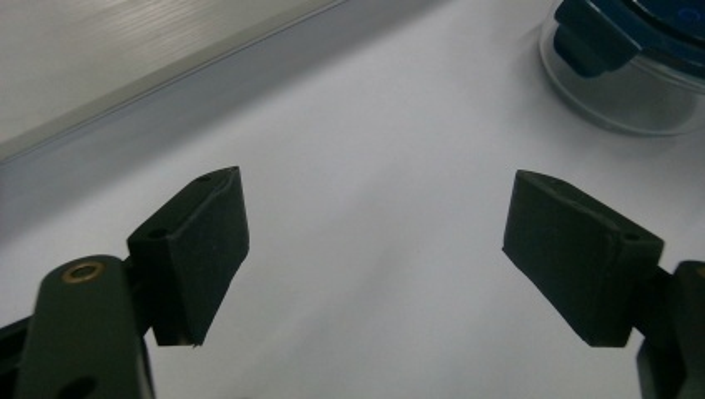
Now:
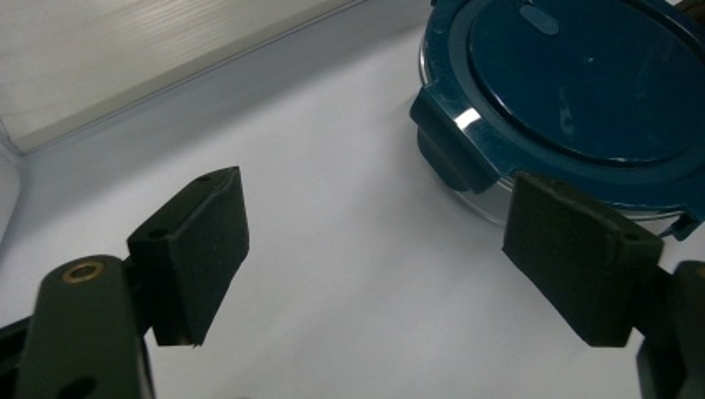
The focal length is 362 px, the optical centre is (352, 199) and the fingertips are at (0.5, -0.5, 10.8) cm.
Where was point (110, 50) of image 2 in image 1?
[79, 59]
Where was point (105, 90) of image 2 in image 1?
[74, 100]
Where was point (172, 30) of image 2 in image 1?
[144, 37]
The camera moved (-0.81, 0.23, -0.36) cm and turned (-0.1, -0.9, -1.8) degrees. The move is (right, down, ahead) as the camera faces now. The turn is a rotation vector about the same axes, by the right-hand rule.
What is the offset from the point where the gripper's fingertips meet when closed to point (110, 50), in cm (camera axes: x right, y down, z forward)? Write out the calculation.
Same point in image 1: (79, 59)
Lens distortion: small
Without the rotation = (79, 59) rotated by (0.1, 0.9, 1.8) degrees = (92, 52)
Disparity in x = 92 - 110 = -18 px
Pixels from centre = 92 - 352 = -260 px
Depth = (focal length * move right - pixels from centre * move ahead) / disparity = (362 * (-0.81) - (-260) * (-0.36)) / (-18) = (-293.22 - 93.6) / (-18) = -386.82 / (-18) = 21.5 cm
Right of the camera: about -14.6 cm
Down from the camera: about -9.0 cm
From the fingertips = (right, down, depth) - fingertips = (-14.6, -9.0, 21.5) - (0.5, -0.5, 10.8) = (-15.1, -8.5, 10.7) cm
Between the fingers? no
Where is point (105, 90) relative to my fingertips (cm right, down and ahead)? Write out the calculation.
Same point in image 1: (74, 100)
Lens distortion: small
Without the rotation = (74, 100) rotated by (0.1, 0.9, 1.8) degrees = (86, 92)
Disparity in x = 86 - 105 = -19 px
Pixels from centre = 86 - 352 = -266 px
Depth = (focal length * move right - pixels from centre * move ahead) / disparity = (362 * (-0.81) - (-266) * (-0.36)) / (-19) = (-293.22 - 95.76) / (-19) = -388.98 / (-19) = 20.5 cm
Right of the camera: about -14.2 cm
Down from the camera: about -6.3 cm
From the fingertips = (right, down, depth) - fingertips = (-14.2, -6.3, 20.5) - (0.5, -0.5, 10.8) = (-14.7, -5.8, 9.7) cm
Between the fingers? no
